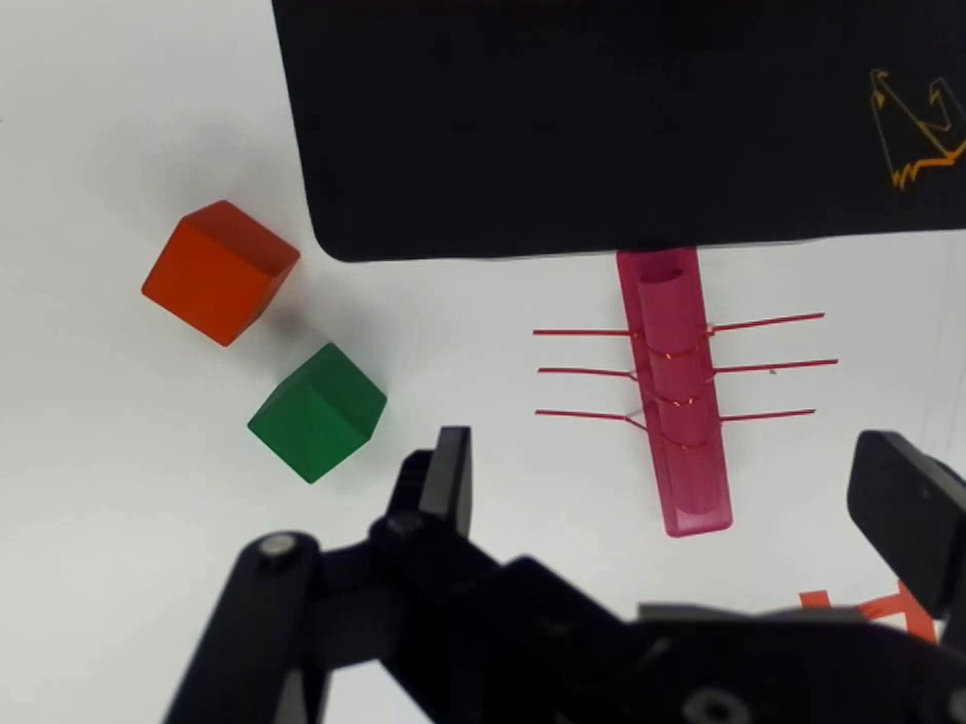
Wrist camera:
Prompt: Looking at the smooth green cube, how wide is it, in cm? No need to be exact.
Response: 7 centimetres

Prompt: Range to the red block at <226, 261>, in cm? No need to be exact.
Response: 36 centimetres

